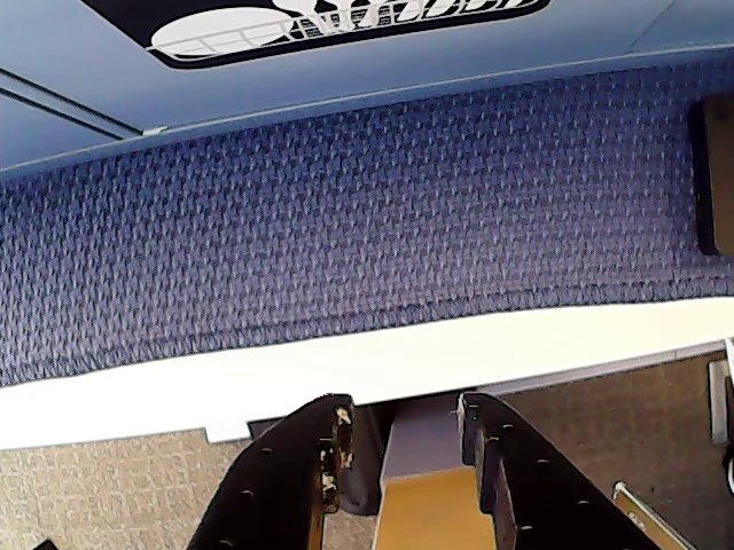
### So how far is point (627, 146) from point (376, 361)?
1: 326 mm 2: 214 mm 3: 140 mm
3

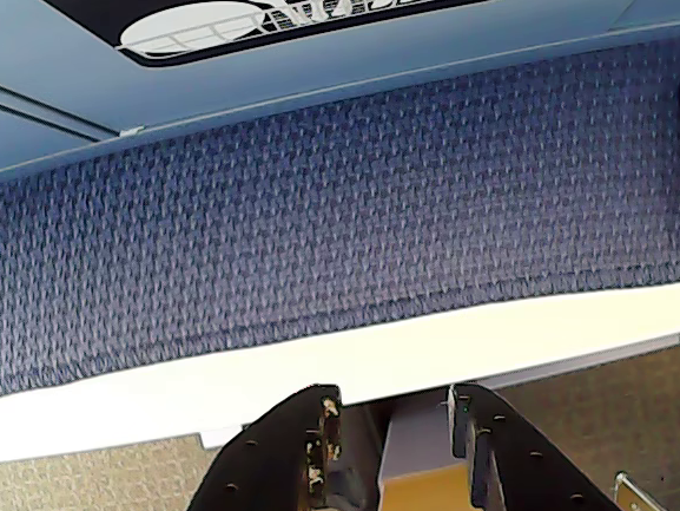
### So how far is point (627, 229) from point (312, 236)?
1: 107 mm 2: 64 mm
1

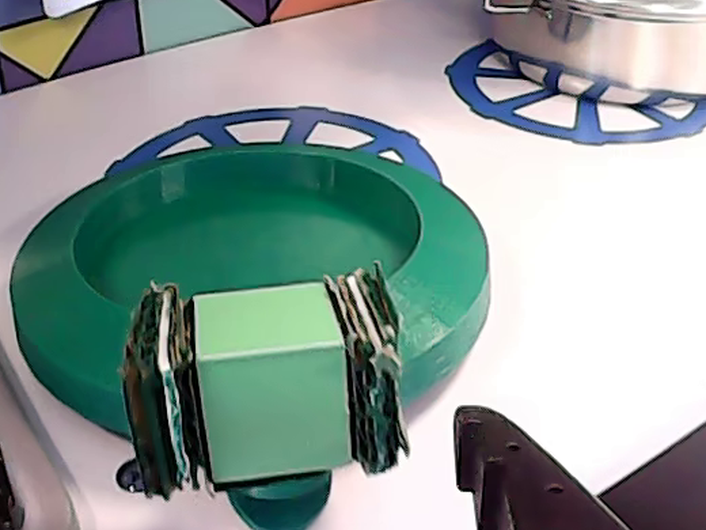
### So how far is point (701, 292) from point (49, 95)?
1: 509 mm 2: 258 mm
2

